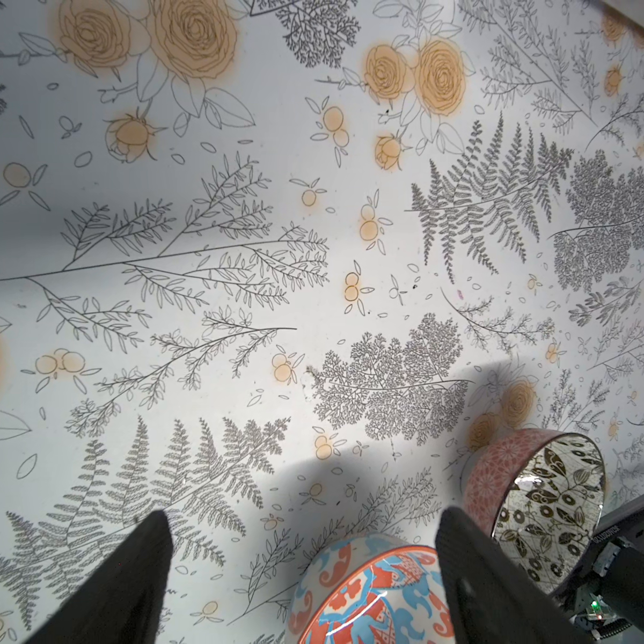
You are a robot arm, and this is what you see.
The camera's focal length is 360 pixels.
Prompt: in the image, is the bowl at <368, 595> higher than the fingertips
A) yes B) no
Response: B

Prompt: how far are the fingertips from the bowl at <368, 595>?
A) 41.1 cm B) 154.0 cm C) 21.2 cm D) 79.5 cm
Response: C

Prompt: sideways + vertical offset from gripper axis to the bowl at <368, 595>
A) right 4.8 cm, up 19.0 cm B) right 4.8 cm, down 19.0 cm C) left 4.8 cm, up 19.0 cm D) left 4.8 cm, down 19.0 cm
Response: B

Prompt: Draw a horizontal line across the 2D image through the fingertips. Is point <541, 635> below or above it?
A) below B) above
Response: A

